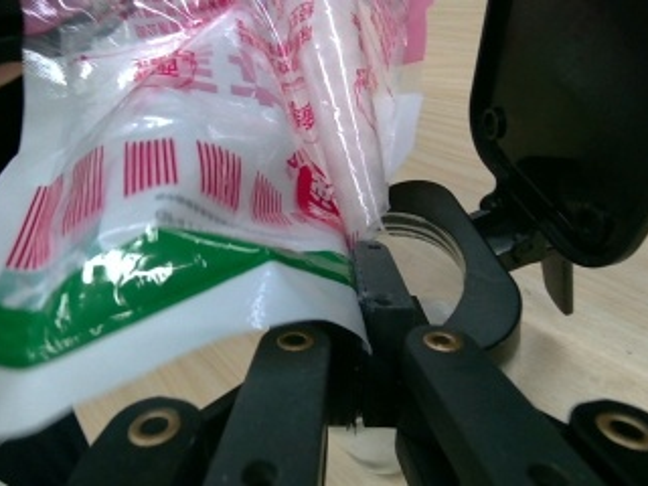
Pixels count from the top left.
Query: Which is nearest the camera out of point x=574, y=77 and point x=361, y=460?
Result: Looks like point x=574, y=77.
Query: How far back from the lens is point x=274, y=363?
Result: The depth is 67 mm.
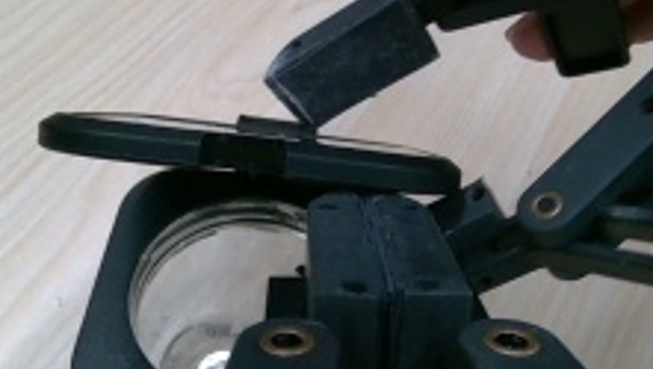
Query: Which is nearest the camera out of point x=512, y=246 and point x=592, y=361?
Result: Looks like point x=512, y=246.
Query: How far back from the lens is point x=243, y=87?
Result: The depth is 322 mm.
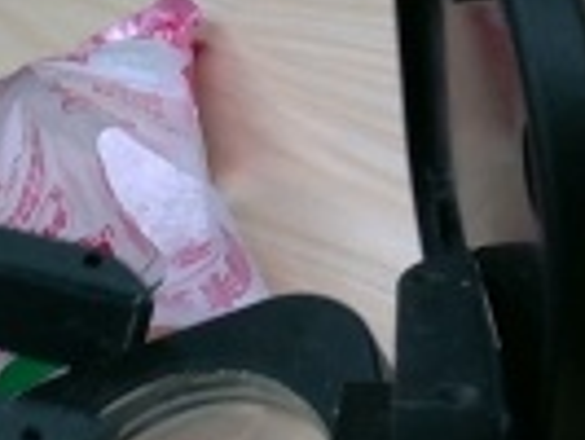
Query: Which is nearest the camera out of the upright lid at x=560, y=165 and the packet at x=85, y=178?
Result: Looks like the upright lid.
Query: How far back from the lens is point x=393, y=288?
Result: The depth is 259 mm.
